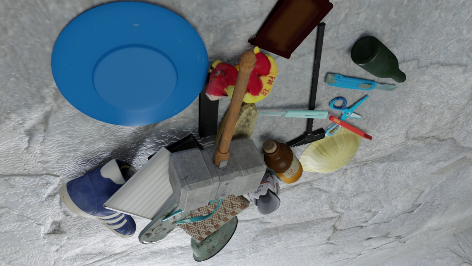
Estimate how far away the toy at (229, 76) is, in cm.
55.8
